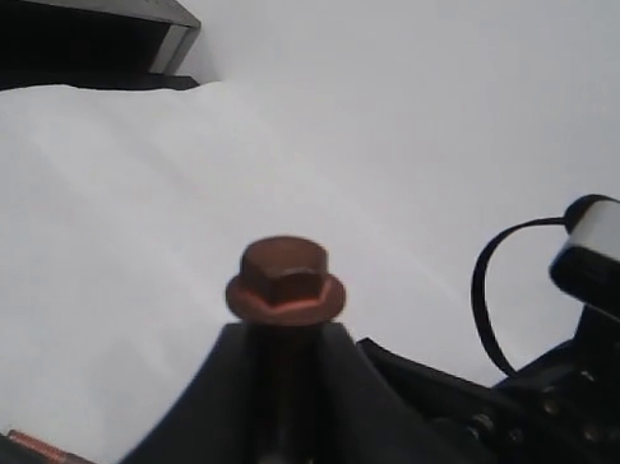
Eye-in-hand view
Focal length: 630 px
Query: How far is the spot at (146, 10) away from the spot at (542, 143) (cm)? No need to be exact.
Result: roughly 47 centimetres
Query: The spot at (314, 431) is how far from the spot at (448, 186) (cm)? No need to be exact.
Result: roughly 65 centimetres
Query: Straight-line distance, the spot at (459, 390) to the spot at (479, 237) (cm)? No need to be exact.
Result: roughly 54 centimetres
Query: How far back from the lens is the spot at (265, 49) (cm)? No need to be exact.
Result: roughly 79 centimetres
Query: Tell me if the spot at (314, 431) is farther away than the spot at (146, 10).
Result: no
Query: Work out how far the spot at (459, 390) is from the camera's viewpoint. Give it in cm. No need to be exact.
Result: roughly 21 centimetres
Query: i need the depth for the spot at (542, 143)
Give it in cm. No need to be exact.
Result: roughly 68 centimetres
